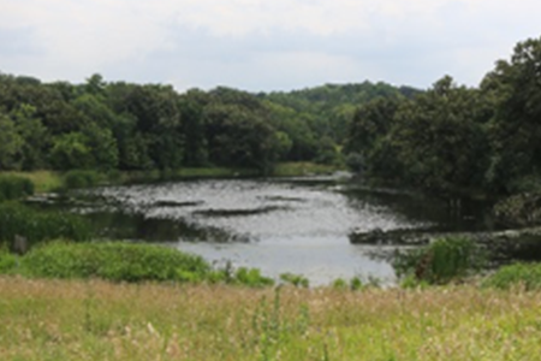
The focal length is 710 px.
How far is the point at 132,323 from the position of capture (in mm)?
10665

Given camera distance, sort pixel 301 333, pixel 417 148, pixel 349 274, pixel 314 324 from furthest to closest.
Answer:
pixel 417 148, pixel 349 274, pixel 314 324, pixel 301 333

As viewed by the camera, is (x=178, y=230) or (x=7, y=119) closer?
(x=178, y=230)

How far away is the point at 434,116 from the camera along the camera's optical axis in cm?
5969

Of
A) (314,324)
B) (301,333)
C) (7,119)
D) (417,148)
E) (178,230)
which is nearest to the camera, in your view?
(301,333)

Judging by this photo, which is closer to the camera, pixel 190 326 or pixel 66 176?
pixel 190 326

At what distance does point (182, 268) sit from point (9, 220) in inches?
382

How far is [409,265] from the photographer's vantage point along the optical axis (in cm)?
2430

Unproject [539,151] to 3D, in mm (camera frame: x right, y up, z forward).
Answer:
(18725, 2048, 49459)

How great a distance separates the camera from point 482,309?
887 cm

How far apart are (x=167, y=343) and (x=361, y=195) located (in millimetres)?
54184

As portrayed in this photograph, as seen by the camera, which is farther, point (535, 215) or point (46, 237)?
point (535, 215)

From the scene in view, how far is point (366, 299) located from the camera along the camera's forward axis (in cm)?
1062

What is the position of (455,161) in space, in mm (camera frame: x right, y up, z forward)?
(15630, 1572, 60127)

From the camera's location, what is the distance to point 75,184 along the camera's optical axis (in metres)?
74.5

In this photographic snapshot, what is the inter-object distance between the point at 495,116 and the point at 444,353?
1900 inches

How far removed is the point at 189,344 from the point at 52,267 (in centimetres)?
1600

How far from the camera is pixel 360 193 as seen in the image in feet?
209

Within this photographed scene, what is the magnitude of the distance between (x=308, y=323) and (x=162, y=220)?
33.9m

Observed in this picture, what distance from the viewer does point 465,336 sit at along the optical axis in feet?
21.3

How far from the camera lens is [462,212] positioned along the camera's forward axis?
46.2m

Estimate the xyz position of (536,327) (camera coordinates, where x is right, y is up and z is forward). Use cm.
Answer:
(269, -149, 711)

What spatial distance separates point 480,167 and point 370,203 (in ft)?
38.3
